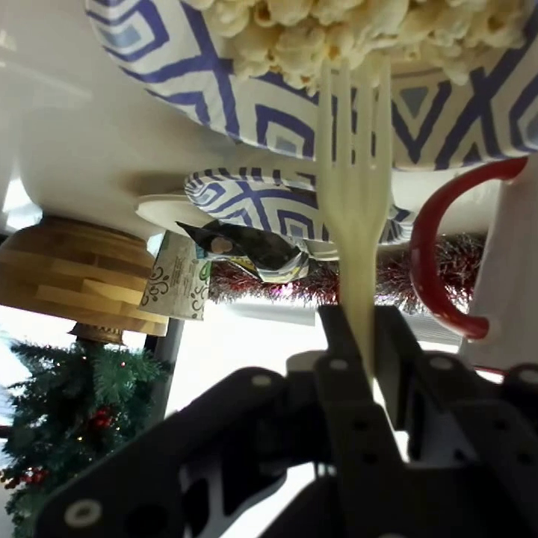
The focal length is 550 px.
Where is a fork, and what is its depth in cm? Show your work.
Pixel: (353, 184)
Edge pixels: (323, 218), (387, 217)
Apparent span = √((387 − 323)² + (218 − 217)²) = 64 px
True span ≈ 2.0 cm
Distance from the camera = focal length × true span / apparent span = 550 × 2.0 / 64 = 17.2 cm
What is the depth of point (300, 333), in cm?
116.6
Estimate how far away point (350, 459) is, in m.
0.09
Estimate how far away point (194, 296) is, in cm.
66.1
